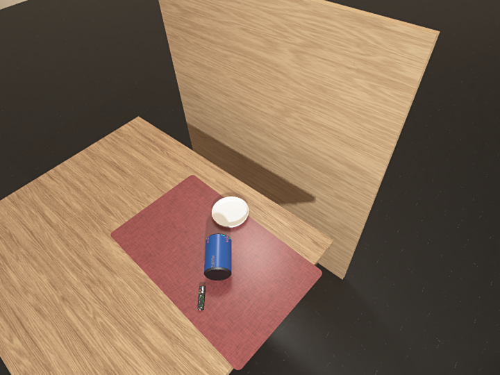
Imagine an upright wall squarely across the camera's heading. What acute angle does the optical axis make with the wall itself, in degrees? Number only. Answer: 40
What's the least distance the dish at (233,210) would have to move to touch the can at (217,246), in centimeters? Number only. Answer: 5.7
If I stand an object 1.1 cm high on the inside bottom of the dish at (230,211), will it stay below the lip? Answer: Yes.
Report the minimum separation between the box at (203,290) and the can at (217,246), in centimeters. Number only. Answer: 2.0
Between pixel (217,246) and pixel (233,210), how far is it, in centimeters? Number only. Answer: 19.0
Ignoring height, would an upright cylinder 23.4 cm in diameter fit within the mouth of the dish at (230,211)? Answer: No.
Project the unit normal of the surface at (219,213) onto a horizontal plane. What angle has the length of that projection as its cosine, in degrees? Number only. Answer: 89
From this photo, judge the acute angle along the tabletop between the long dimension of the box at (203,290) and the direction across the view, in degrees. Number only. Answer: 89
